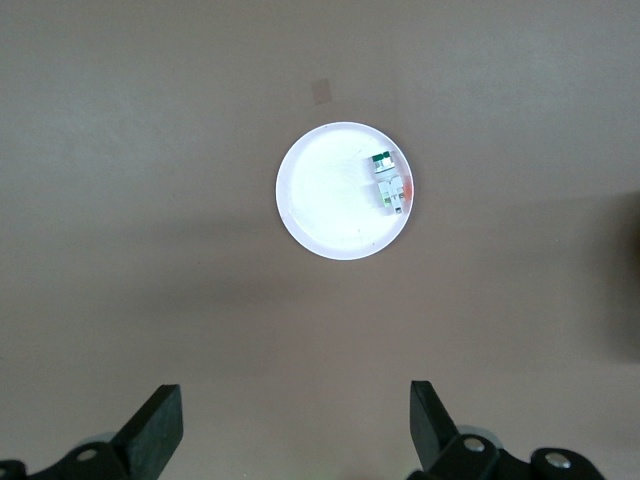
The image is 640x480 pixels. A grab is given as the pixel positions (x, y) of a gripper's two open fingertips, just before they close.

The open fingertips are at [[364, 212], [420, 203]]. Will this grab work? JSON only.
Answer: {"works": false, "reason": "slips"}

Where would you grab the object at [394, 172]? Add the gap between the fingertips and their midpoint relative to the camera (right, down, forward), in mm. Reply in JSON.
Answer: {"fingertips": [[369, 186], [407, 178]], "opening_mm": 52, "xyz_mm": [88, -83, 520]}

